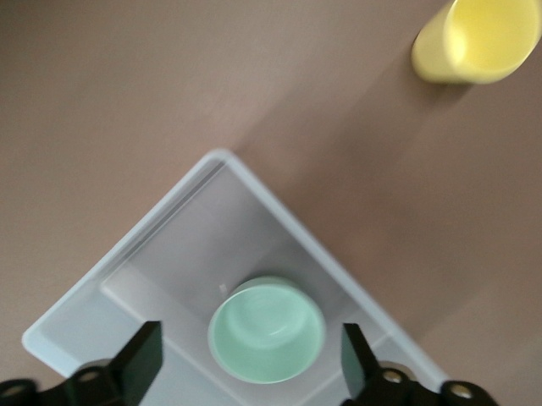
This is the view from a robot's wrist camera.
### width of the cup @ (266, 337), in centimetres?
I'd estimate 11.7 centimetres.

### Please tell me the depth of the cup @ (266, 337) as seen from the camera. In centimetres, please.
Approximately 40.1 centimetres.

